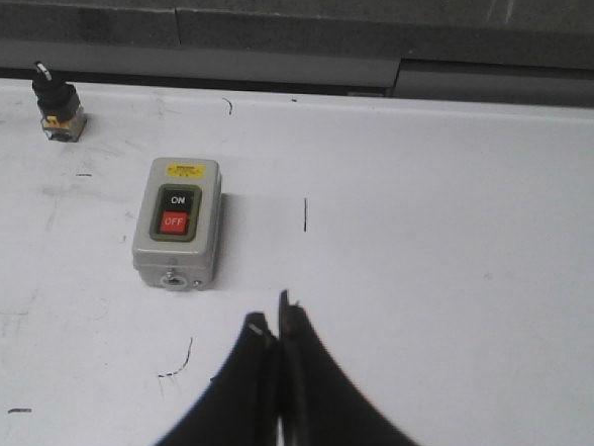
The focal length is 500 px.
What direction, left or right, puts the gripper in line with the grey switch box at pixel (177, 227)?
left
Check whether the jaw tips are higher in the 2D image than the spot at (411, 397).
yes
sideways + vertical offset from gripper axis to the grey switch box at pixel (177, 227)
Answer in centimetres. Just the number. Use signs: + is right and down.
[-7.1, 6.6]
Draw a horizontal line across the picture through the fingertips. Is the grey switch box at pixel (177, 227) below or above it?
above
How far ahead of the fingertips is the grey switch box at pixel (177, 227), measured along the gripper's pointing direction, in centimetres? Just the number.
23.7
